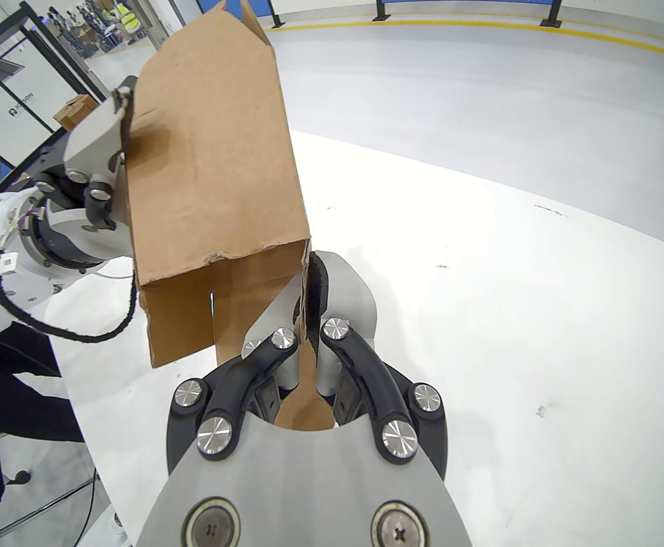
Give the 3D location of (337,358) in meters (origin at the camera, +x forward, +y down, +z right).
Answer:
(0.081, 0.029, 0.007)

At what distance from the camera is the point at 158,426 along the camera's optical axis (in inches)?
11.37

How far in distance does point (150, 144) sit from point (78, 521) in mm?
1525

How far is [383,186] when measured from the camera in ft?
1.20

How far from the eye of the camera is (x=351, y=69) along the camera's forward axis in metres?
1.79

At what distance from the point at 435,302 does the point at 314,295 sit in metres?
0.20

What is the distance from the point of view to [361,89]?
1.64 m

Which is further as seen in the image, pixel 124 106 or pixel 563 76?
pixel 563 76

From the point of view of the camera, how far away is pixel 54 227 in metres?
0.14

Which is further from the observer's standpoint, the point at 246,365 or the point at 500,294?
the point at 500,294

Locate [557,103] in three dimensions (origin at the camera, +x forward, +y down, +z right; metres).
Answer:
(1.147, -0.874, 1.289)

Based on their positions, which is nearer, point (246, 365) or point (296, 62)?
point (246, 365)

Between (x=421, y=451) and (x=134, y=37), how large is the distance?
5.41 m

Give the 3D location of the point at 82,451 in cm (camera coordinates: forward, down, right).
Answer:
(100.7, 79.0, -99.5)

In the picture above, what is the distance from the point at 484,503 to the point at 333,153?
474 millimetres

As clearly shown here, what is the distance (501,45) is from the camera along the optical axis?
4.895 ft

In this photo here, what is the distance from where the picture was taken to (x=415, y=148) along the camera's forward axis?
1.25 meters

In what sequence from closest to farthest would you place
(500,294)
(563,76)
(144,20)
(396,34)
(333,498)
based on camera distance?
(333,498), (500,294), (563,76), (396,34), (144,20)

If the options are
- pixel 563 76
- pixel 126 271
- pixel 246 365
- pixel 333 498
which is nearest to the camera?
pixel 333 498

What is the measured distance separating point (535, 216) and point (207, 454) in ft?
1.24

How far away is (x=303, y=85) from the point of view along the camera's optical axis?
1.86 meters

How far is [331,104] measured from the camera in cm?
164.3

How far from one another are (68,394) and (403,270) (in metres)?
0.50
